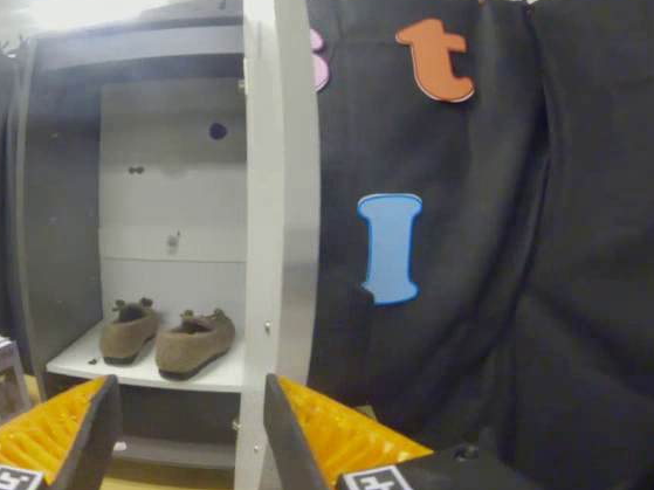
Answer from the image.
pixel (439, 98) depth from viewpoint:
83.9 cm
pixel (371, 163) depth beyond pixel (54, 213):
36.0 cm
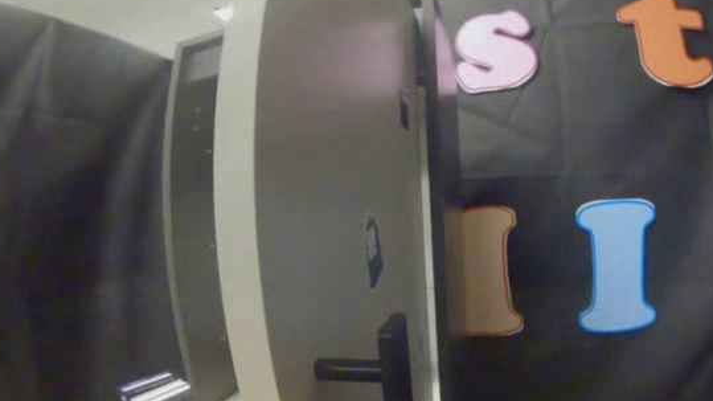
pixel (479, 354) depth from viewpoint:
83.8 cm
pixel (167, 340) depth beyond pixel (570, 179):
37.1 cm
